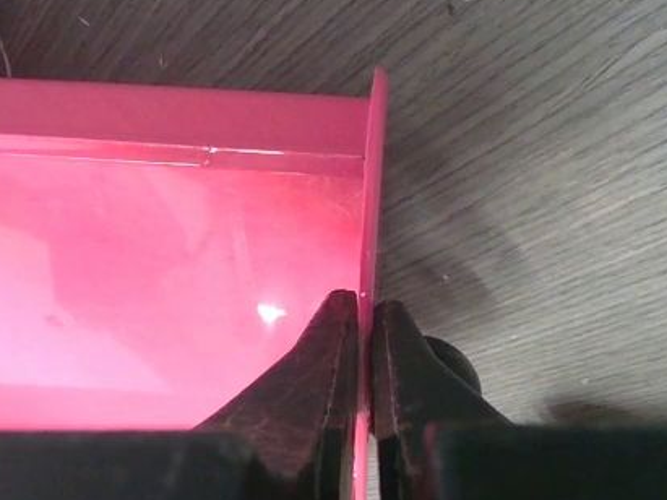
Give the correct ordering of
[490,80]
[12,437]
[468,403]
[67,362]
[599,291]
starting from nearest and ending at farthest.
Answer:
[12,437] < [468,403] < [490,80] < [599,291] < [67,362]

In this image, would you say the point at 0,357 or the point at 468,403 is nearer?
the point at 468,403

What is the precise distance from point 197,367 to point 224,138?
0.099 m

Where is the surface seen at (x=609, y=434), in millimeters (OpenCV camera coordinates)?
(13, 9, 34)

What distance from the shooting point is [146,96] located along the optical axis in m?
0.133

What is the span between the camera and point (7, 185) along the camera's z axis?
0.166 m

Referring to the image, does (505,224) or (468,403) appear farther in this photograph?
(505,224)

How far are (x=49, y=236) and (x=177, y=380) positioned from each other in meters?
0.060

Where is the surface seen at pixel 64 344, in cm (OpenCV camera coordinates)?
(-7.6, 2.7, 20.5)

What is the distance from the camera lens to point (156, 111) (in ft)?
0.430

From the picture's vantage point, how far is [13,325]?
200 millimetres

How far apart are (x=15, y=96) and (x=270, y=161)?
51 millimetres

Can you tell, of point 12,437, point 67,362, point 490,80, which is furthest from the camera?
point 67,362

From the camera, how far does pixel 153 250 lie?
0.176 m

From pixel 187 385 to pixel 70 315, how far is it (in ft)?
0.131

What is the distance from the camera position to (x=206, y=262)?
0.177m

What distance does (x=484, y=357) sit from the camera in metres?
0.205

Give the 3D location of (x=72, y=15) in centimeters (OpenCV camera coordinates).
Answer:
(-7.1, -6.4, 19.4)

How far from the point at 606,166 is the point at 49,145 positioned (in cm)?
11.4

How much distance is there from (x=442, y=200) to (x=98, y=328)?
0.331ft

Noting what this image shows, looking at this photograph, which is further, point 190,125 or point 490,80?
point 490,80

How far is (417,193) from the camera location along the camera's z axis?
179 millimetres

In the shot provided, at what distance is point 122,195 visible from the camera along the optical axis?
16.7cm
